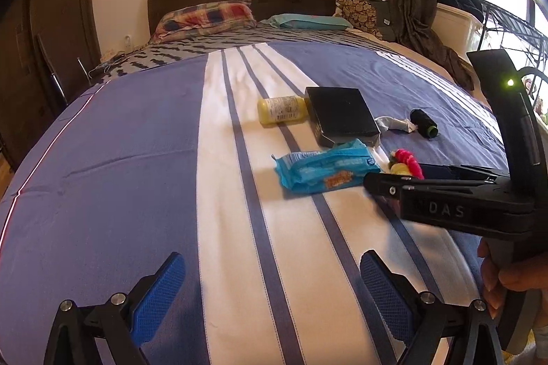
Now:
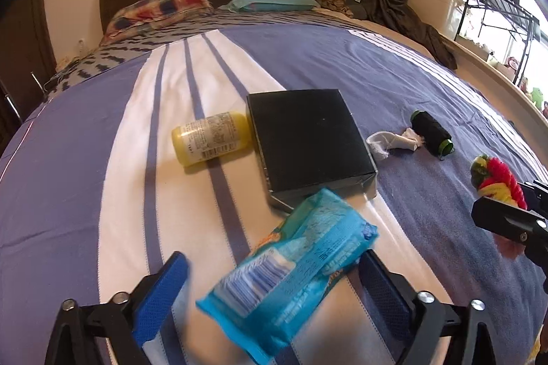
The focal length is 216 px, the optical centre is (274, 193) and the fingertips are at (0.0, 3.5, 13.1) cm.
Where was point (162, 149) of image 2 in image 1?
[242, 115]
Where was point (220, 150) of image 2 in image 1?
[287, 116]
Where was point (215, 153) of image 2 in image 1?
[284, 117]
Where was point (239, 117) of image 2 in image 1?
[300, 99]
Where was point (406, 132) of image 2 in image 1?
[404, 120]
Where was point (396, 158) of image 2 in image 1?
[395, 134]
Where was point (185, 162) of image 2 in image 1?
[265, 120]
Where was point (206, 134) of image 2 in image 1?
[281, 105]
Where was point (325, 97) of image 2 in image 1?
[350, 92]
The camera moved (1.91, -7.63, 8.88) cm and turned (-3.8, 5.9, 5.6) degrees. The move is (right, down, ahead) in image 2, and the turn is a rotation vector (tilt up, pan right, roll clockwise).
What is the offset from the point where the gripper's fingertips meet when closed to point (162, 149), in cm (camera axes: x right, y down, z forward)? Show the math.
In image 1: (242, 115)
Lens distortion: too large to triangulate
Estimated depth ≈ 16.7 cm
Right of the camera ≈ -9.8 cm
Down from the camera ≈ -3.8 cm
From the fingertips = (right, down, depth) - fingertips = (-9.8, -3.8, 16.7) - (0.0, 3.5, 13.1) = (-9.8, -7.3, 3.6) cm
Is that point where the fingertips would close? no
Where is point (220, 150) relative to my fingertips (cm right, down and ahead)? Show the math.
In image 1: (287, 116)
Lens distortion: too large to triangulate
Estimated depth ≈ 14.8 cm
Right of the camera ≈ -3.9 cm
Down from the camera ≈ -3.0 cm
From the fingertips = (right, down, depth) - fingertips = (-3.9, -3.0, 14.8) - (0.0, 3.5, 13.1) = (-3.9, -6.5, 1.7) cm
Is that point where the fingertips would close? no
